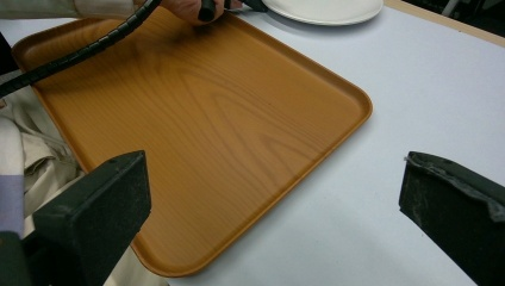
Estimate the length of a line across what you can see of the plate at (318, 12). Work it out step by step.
Actual size ≈ 15.7 cm
Edges: (275, 12), (378, 12)
Apparent size = 378 - 275 = 103 px
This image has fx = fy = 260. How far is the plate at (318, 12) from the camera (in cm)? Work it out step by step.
Distance from the camera = focal length * actual size / apparent size = 260 * 15.7 / 103 = 39.6 cm
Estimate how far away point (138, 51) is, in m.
0.337
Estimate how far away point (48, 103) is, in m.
0.279
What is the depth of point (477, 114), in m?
0.283
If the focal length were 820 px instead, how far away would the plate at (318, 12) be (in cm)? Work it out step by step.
Distance from the camera = focal length * actual size / apparent size = 820 * 15.7 / 103 = 125.0 cm
